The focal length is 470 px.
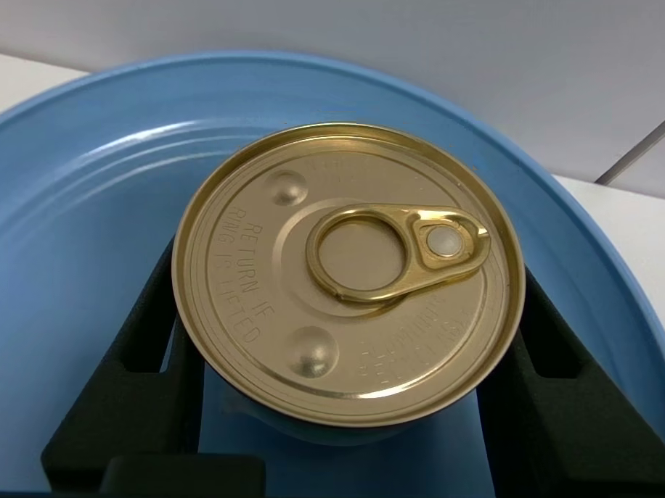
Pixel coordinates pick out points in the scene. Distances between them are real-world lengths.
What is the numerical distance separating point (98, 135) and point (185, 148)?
0.088ft

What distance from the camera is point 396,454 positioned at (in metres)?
0.125

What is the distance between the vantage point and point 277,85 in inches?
6.01

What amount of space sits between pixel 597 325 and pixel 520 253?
0.206 ft

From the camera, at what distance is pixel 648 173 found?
0.170m

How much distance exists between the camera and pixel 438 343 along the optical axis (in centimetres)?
8.5

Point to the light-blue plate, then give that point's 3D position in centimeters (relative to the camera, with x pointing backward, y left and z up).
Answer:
[3, 260], at (-12.5, 9.4, -0.3)

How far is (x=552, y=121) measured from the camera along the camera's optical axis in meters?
0.159

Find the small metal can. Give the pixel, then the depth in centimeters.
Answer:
[348,271], 8.9 centimeters

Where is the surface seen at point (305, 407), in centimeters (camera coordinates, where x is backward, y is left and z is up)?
(-7.7, 0.5, -2.6)

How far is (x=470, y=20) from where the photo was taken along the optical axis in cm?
13.2

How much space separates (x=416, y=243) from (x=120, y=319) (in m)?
0.086

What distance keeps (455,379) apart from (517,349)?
15 millimetres

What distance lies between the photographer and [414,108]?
0.151m

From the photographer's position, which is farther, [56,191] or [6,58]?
[6,58]

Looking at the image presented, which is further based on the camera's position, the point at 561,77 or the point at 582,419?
the point at 561,77

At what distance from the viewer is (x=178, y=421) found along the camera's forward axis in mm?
73

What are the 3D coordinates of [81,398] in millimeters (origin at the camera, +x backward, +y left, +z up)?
(-73, 41, -24)
